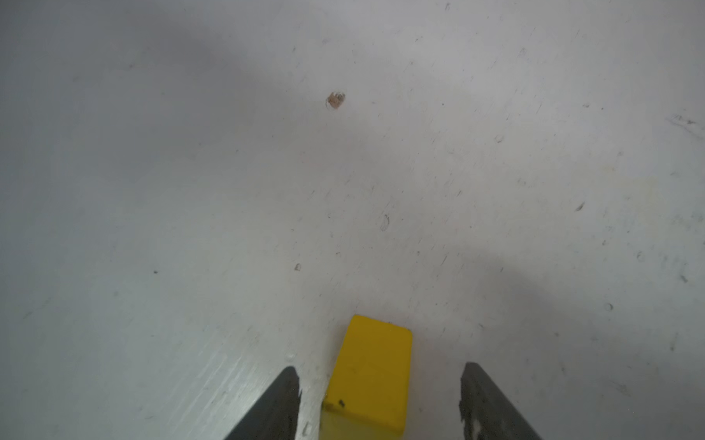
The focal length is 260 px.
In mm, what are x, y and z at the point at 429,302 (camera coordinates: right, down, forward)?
(36, 36, 116)

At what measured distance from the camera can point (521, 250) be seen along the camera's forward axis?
119mm

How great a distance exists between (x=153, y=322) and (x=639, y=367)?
21.9cm

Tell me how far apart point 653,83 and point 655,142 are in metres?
0.037

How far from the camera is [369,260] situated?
125mm

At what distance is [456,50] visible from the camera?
6.30 inches

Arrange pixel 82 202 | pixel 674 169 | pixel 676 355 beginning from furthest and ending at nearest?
pixel 82 202 > pixel 674 169 > pixel 676 355

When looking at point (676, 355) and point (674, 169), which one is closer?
point (676, 355)

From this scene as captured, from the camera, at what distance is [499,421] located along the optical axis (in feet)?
0.196

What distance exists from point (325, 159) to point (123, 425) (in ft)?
0.475

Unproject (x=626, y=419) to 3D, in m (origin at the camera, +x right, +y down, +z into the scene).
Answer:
(0.113, 0.077, 0.092)

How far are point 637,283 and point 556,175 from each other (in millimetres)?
59

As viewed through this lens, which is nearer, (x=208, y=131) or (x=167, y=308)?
(x=167, y=308)

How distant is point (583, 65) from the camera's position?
14.7 cm

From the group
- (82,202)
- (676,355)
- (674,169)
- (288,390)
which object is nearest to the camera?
(288,390)

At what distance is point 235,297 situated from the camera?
0.127 m

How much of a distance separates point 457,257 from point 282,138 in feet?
0.368

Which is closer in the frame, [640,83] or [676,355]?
[676,355]

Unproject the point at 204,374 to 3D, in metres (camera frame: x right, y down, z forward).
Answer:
(-0.066, 0.065, 0.118)

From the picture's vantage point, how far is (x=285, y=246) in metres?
0.132

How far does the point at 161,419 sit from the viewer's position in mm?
115

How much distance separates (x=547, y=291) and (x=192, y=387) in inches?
6.49

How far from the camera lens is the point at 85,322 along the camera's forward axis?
132 mm
